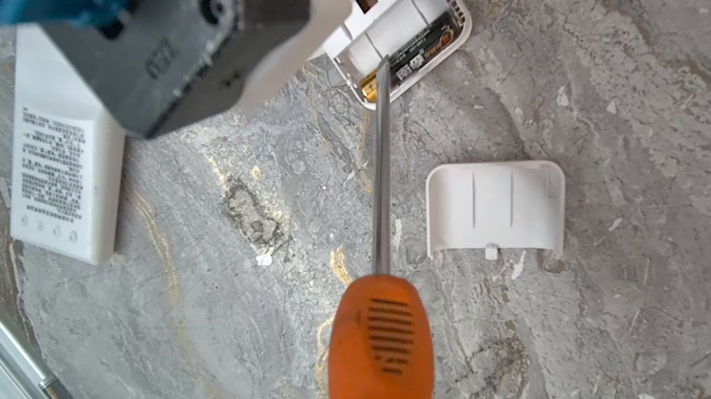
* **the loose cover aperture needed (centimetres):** 3.6
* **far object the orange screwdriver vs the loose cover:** loose cover
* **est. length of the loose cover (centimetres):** 5.7
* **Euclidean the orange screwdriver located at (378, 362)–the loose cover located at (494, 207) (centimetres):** 11.8
